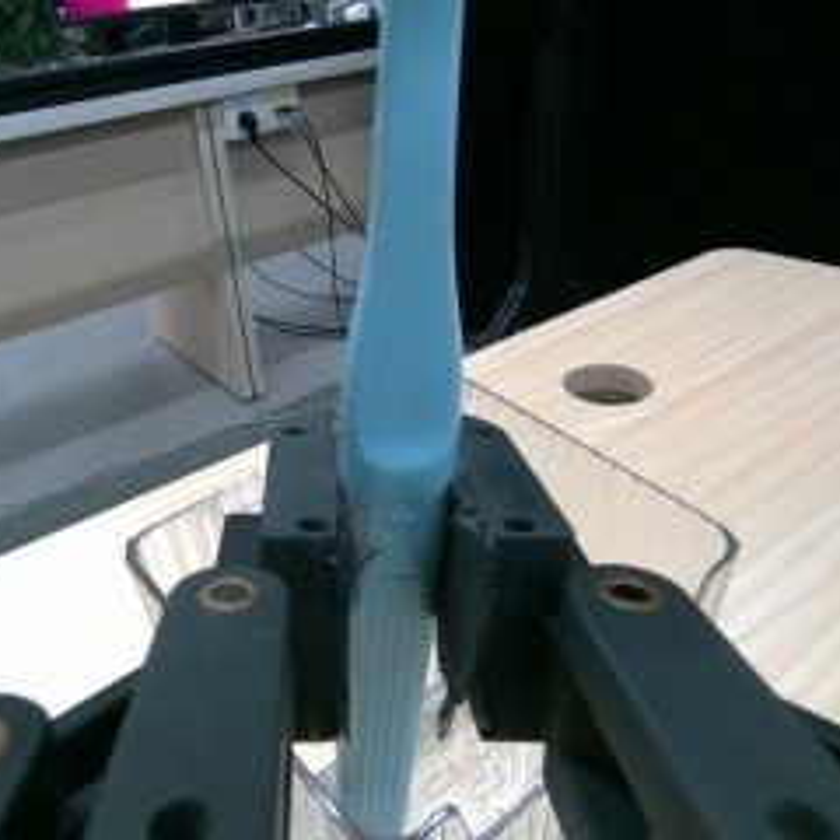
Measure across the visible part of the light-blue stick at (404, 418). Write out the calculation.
Actual span ≈ 1.3 cm
Endpoints: (341, 418), (456, 418)
Span in pixels = 456 - 341 = 115 px
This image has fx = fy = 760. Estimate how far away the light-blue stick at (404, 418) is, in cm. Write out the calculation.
Distance from the camera = focal length × actual span / span in pixels = 760 × 1.3 / 115 = 8.6 cm
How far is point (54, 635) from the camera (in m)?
0.32
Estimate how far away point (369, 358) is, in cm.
8.1
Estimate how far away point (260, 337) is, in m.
2.15
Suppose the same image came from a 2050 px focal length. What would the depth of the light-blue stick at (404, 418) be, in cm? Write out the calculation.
Distance from the camera = focal length × actual span / span in pixels = 2050 × 1.3 / 115 = 23.2 cm
